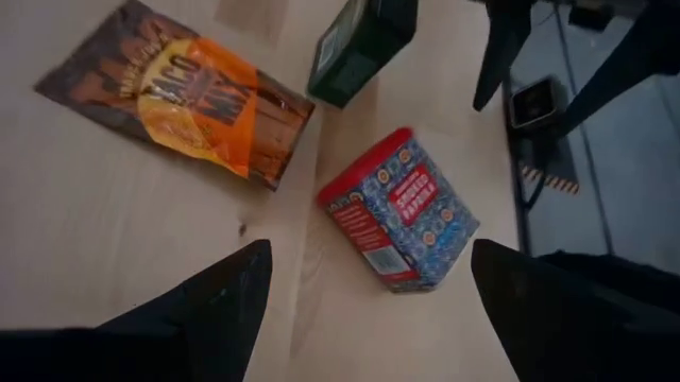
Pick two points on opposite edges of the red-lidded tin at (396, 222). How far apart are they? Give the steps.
Real span ~ 7.0 cm
Endpoints: (360, 252), (446, 181)
Apparent span = sqrt((446 - 360)**2 + (252 - 181)**2) = 112 px
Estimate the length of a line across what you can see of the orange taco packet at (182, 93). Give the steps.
Real span ~ 12.1 cm
Endpoints: (82, 44), (293, 149)
Apparent span = sqrt((293 - 82)**2 + (149 - 44)**2) = 236 px
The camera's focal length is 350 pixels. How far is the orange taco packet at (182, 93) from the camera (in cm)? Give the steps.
Depth = focal length * real span / apparent span = 350 * 12.1 / 236 = 17.9 cm
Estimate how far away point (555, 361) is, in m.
0.072
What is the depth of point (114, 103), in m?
0.172
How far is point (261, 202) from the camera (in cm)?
20.2
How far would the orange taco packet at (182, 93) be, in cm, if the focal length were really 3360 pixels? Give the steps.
Depth = focal length * real span / apparent span = 3360 * 12.1 / 236 = 172.3 cm
